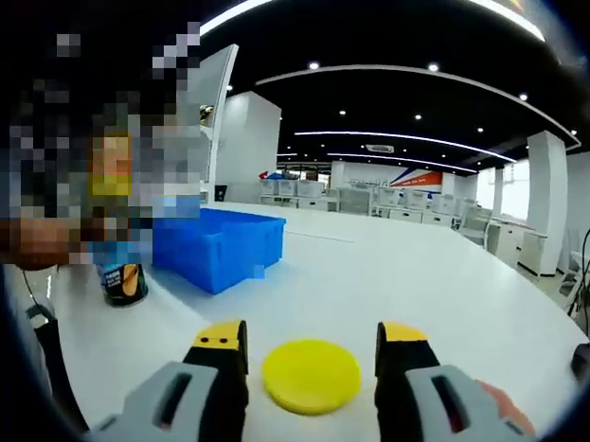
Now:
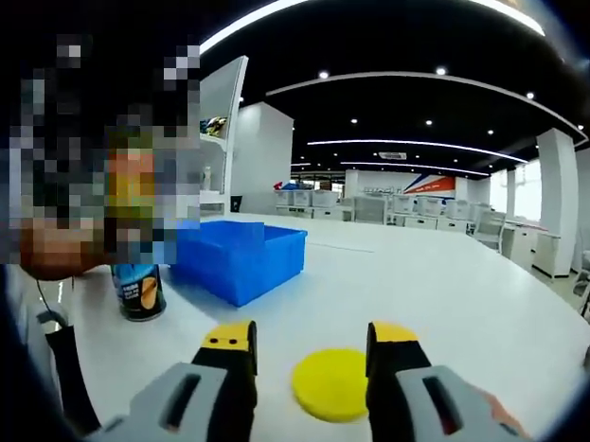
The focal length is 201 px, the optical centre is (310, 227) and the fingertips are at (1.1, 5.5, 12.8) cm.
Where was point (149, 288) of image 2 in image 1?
[130, 275]
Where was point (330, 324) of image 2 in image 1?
[308, 314]
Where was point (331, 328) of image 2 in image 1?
[310, 319]
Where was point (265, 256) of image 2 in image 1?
[243, 243]
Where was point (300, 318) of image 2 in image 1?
[277, 307]
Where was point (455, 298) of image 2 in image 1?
[438, 292]
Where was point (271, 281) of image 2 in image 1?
[248, 269]
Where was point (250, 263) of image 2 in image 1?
[228, 251]
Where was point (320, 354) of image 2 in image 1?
[295, 344]
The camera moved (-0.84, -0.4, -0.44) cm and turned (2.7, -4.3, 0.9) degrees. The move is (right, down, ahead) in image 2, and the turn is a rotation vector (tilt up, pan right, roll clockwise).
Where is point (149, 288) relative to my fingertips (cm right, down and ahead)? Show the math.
In image 1: (130, 275)
Lens distortion: too large to triangulate
Depth by eye ≈ 16.2 cm
Right of the camera ≈ -17.9 cm
Down from the camera ≈ 6.8 cm
From the fingertips = (right, down, depth) - fingertips = (-17.9, 6.8, 16.2) - (1.1, 5.5, 12.8) = (-19.0, 1.3, 3.4) cm
Between the fingers? no
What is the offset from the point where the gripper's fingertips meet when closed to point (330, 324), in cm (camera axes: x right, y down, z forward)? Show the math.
In image 1: (308, 314)
Lens distortion: small
Corrected for the turn = (308, 314) rotated by (-2.7, 4.3, -0.9) degrees = (325, 326)
Shift in x = 325 - 330 = -5 px, too small to triangulate
Depth by eye ≈ 19.6 cm
Right of the camera ≈ 2.1 cm
Down from the camera ≈ 10.4 cm
From the fingertips = (right, down, depth) - fingertips = (2.1, 10.4, 19.6) - (1.1, 5.5, 12.8) = (1.0, 4.9, 6.8) cm
Between the fingers? no
